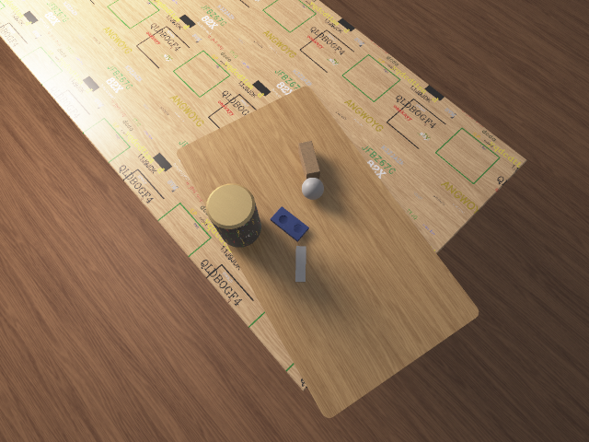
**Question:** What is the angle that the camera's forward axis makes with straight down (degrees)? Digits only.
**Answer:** 20

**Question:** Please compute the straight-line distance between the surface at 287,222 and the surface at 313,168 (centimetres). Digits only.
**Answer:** 11

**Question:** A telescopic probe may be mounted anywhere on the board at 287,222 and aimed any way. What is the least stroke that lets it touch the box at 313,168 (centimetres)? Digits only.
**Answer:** 7

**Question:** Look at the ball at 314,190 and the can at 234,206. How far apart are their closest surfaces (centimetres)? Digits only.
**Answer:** 9

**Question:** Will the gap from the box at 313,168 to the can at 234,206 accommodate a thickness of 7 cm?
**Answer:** Yes

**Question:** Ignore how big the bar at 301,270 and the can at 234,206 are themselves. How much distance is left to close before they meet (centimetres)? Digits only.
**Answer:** 7

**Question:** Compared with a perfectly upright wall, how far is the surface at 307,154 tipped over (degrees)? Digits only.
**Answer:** 89

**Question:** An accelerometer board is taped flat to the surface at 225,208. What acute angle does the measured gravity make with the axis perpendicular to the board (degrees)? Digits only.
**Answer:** 0

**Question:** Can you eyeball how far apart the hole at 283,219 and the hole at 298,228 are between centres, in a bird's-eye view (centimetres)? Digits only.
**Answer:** 3

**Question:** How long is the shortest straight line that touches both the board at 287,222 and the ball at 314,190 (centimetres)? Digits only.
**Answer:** 4

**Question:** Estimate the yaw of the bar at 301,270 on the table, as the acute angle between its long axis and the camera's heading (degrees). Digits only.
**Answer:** 2

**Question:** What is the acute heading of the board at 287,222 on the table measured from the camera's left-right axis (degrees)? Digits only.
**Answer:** 40

